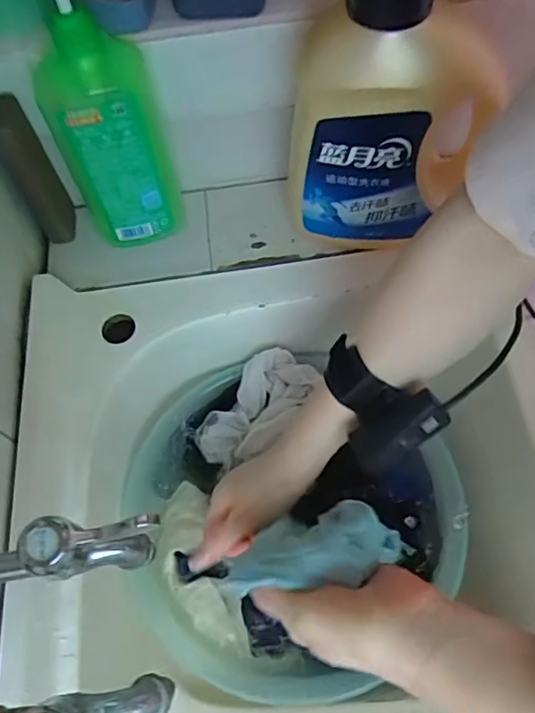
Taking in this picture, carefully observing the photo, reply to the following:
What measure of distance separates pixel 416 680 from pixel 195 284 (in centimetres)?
40.4

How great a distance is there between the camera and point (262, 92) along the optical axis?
20.89 inches

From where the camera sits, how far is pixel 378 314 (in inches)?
15.45

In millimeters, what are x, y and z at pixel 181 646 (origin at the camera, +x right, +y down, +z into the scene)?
(-77, 259, 482)

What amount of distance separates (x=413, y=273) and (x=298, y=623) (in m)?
0.233

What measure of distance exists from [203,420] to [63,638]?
9.67 inches

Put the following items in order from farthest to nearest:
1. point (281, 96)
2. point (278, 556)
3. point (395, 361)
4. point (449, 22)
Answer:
point (281, 96)
point (449, 22)
point (395, 361)
point (278, 556)

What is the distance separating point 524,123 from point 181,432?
420mm

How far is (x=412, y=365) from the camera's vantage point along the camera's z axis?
40.5 cm

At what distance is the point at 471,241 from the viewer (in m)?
0.350

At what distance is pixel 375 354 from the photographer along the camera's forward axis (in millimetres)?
404

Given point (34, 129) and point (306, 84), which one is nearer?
point (306, 84)

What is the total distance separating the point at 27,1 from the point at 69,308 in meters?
0.257

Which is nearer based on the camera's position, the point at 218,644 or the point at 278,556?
the point at 278,556

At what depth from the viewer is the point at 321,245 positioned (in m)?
0.566

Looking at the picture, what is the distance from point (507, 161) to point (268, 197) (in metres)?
0.345

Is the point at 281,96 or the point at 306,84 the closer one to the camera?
the point at 306,84

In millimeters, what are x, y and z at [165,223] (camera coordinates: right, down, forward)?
(-106, -138, 569)

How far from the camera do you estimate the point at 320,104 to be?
1.406ft

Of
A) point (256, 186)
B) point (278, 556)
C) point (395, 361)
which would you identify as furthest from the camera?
point (256, 186)

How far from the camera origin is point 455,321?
383mm

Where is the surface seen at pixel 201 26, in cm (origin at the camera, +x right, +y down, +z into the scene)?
(-5.6, -27.8, 46.5)

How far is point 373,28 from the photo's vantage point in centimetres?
38.4
